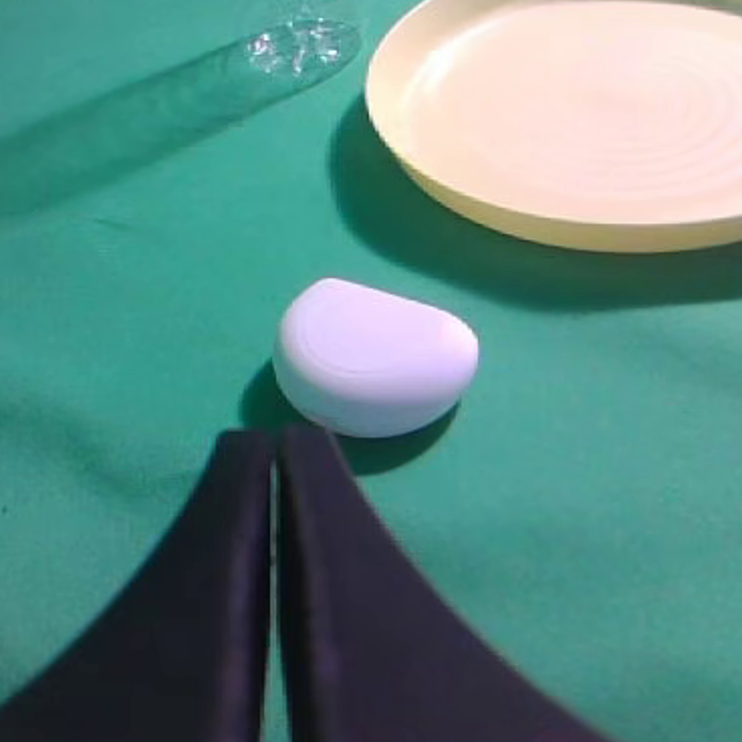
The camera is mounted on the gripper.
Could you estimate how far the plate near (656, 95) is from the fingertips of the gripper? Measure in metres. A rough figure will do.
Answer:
0.30m
